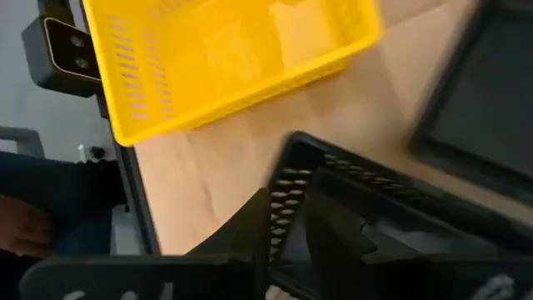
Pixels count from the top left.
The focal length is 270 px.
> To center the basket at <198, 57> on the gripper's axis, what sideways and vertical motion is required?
6.2 centimetres to the left, 5.1 centimetres up
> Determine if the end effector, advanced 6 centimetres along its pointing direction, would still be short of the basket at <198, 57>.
yes
